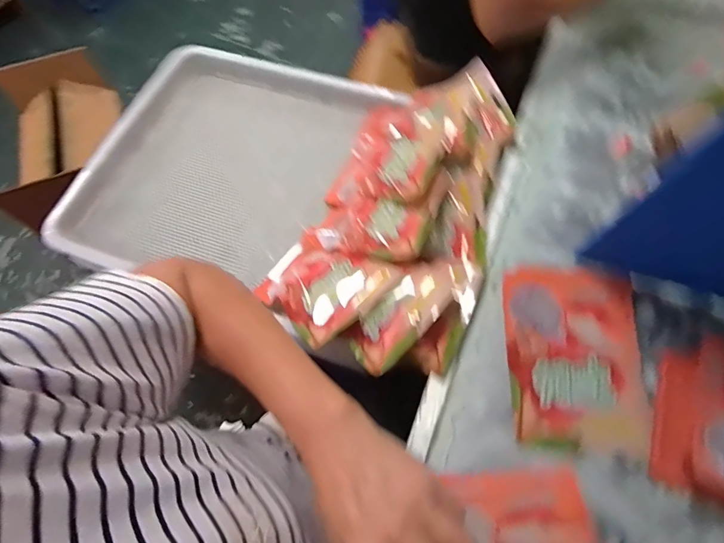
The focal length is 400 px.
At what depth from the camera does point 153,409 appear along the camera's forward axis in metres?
0.263

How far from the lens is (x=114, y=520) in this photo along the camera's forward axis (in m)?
0.194

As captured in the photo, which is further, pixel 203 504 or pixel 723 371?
pixel 723 371

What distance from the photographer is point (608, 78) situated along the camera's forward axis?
71.5 centimetres

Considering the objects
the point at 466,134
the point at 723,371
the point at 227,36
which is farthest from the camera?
the point at 227,36

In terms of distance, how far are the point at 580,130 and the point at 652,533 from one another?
1.882 ft

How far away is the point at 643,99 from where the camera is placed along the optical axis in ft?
2.302

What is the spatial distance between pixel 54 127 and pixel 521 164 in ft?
4.779

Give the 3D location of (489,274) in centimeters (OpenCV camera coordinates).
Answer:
(18.0, 0.4, 55.9)

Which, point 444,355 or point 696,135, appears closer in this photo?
point 444,355

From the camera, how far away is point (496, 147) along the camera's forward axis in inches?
25.14

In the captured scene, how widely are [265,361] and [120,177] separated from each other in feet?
1.946

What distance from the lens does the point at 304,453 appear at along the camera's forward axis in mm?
282

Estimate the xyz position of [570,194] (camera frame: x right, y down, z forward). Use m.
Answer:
(0.326, -0.121, 0.619)

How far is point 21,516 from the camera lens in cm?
16.7

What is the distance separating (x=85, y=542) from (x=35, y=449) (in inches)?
1.87

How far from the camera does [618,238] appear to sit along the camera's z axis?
0.766 metres

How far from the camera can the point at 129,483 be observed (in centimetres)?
20.8

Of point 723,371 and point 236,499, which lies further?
point 723,371

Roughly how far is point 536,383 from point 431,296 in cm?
16.7

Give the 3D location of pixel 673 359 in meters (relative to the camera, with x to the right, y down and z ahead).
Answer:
(0.388, 0.109, 0.493)

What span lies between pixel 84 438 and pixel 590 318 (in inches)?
21.72

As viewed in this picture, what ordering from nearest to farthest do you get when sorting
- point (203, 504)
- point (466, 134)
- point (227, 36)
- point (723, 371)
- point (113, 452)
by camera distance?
point (113, 452) → point (203, 504) → point (723, 371) → point (466, 134) → point (227, 36)
